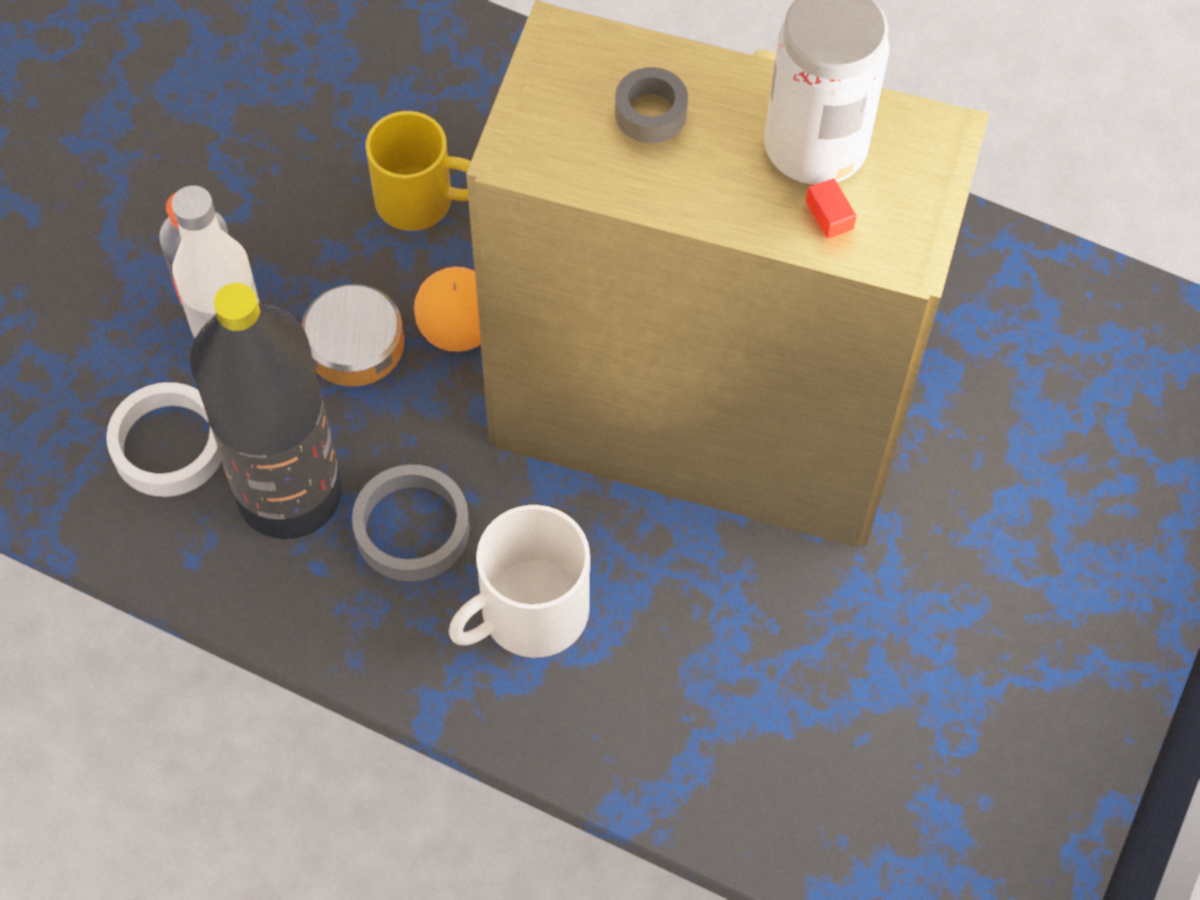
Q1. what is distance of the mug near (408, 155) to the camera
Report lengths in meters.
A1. The depth is 1.90 m.

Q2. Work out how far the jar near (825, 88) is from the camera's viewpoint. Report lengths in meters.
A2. Somewhere near 1.34 m.

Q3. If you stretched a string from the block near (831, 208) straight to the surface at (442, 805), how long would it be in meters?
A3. 1.26 m

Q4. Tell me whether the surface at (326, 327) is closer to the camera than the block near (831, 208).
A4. no

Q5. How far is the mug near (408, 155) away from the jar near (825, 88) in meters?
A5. ~0.65 m

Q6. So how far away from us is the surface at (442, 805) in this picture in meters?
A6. 2.48 m from the camera.

